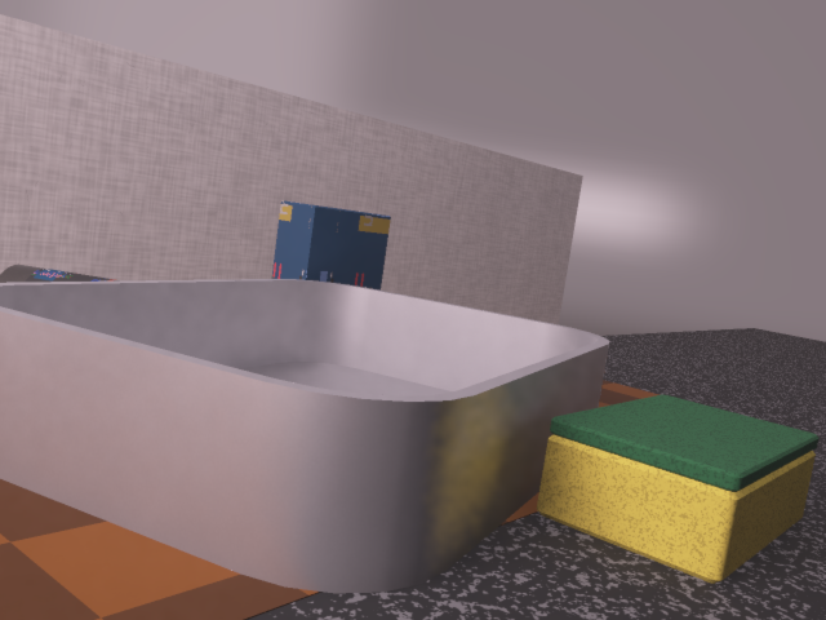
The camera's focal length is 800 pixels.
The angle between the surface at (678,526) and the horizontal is 90°.
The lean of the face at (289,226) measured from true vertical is 0°.
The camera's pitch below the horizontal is 7°.
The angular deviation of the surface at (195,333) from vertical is 0°.
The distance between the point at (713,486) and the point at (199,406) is 0.158 m.
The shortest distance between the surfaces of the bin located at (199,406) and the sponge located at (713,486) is 0.006 m.
